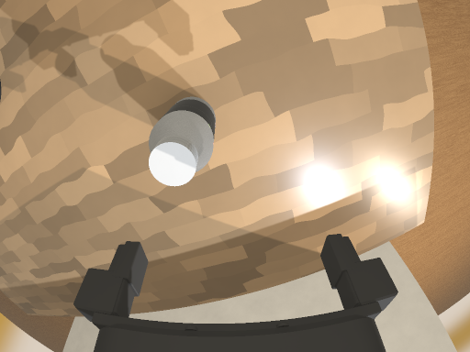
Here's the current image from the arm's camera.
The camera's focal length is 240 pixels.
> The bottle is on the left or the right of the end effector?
left
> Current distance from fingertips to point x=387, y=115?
0.248 metres
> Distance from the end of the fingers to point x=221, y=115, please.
0.151 metres
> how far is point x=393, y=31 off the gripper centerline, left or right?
0.186 metres to the right
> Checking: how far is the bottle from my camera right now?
0.138 metres
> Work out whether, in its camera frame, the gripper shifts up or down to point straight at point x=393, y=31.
up
